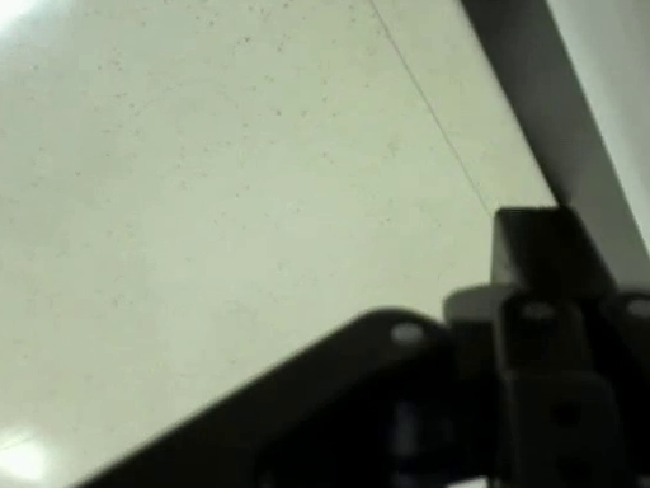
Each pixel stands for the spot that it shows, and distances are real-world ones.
Please determine how far apart the spot at pixel (533,385) and the spot at pixel (516,271) are. Tell me briefly. -> roughly 4.5 centimeters
The spot at pixel (536,238) is less than 30 centimeters from camera, true? True or false? -> true
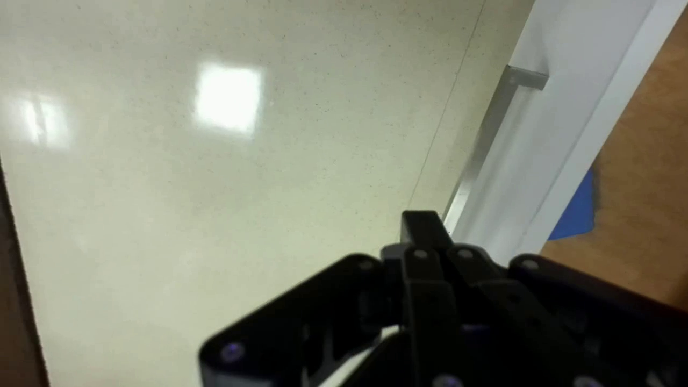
Please determine how far apart the spot at pixel (642,155) and the spot at pixel (515,177) are. Tell me briefly. -> roughly 16.9 centimeters
The spot at pixel (275,319) is less than 21 centimeters from camera, true? True or false? -> true
